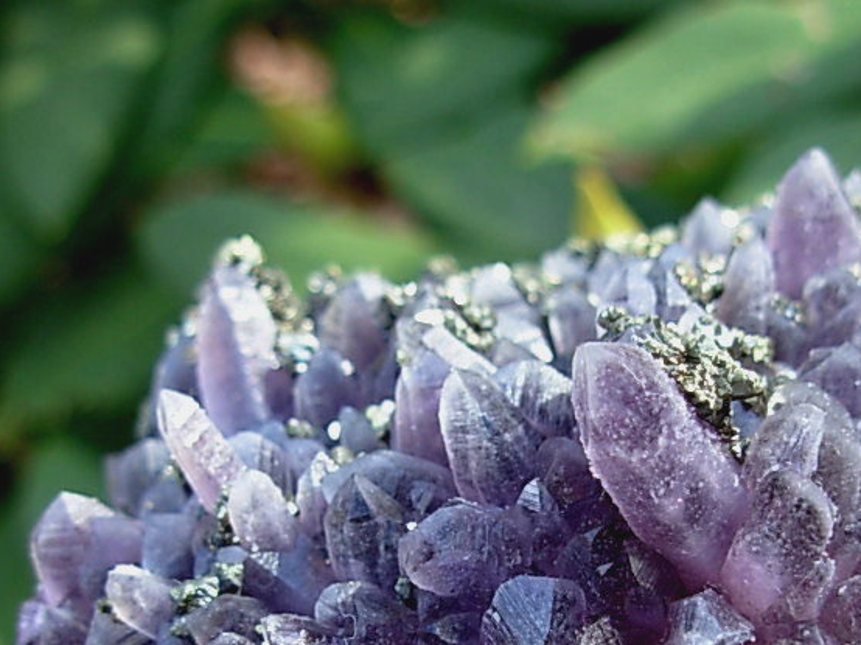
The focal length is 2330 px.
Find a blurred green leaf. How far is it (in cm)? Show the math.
Position in the image: (277, 233)
Opposite edges: (137, 233), (434, 249)
Span in pixels = √((434 − 137)² + (249 − 233)²) = 297 px
Physical span ≈ 5.2 cm
Depth = focal length × physical span / span in pixels = 2330 × 5.2 / 297 = 40.8 cm
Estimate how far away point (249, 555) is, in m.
0.285
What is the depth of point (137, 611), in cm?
28.6
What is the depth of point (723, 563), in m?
0.278
